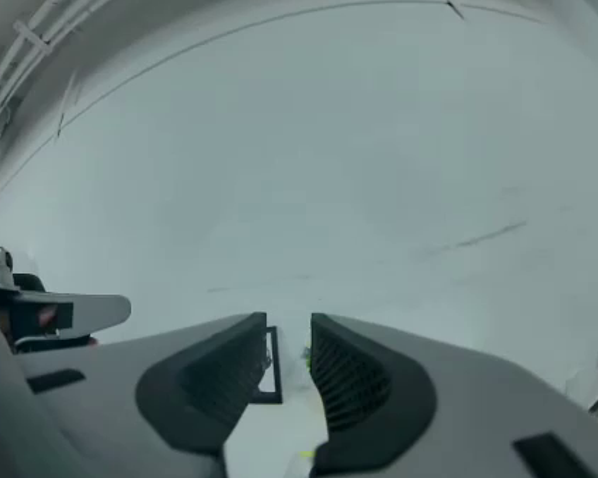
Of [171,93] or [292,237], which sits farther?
[171,93]

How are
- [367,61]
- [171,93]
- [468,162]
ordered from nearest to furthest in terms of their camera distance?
[468,162], [367,61], [171,93]

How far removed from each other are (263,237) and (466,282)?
58.4cm

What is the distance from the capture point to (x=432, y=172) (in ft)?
1.786

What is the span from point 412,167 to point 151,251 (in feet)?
2.891

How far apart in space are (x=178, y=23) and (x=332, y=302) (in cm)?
165.2

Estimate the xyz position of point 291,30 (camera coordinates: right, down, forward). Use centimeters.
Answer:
(-2.1, -87.3, 64.5)

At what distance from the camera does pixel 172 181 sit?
2.153ft

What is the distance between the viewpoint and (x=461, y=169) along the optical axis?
53.2cm

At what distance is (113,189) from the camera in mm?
702

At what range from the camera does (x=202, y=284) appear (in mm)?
613

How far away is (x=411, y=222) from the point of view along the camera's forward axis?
546 mm

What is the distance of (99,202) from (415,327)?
4.133ft

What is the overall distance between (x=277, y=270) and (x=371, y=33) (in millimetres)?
965

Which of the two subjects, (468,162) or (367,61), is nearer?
(468,162)

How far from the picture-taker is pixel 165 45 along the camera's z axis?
751 millimetres

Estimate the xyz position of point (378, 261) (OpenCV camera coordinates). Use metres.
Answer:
(0.209, 0.062, 0.551)

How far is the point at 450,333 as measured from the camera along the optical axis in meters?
0.509

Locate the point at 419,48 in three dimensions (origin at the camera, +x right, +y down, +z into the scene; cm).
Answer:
(48.3, -71.0, 56.7)

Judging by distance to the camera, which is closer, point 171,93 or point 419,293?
point 419,293

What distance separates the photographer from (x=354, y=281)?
0.555 metres

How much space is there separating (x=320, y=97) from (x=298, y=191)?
333 mm

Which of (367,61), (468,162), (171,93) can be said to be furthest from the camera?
(171,93)
